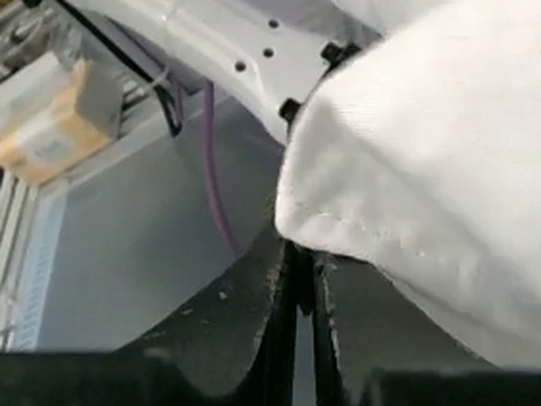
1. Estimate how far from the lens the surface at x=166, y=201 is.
Approx. 30.5 inches
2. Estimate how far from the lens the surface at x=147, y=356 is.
Approx. 1.4 inches
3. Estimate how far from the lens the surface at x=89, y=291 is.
Approx. 30.4 inches
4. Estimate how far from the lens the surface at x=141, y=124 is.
Approx. 34.9 inches
